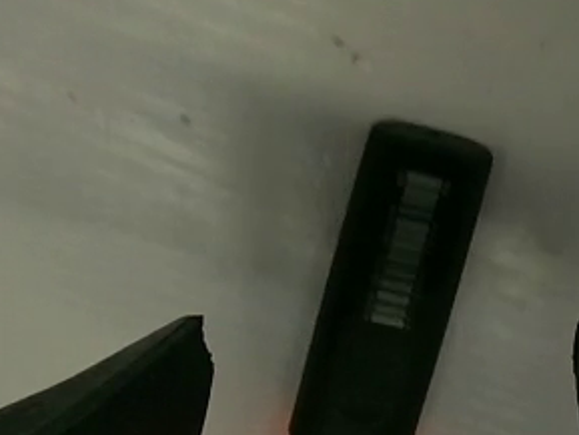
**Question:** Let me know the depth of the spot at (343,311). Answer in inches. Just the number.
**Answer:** 6.2

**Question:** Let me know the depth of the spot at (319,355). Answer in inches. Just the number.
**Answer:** 6.4

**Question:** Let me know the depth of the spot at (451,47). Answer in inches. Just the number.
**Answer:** 5.6

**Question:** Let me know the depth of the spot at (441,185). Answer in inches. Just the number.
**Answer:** 5.7

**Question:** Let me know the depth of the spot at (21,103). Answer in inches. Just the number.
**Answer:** 6.3

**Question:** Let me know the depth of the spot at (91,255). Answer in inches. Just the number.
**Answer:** 6.8

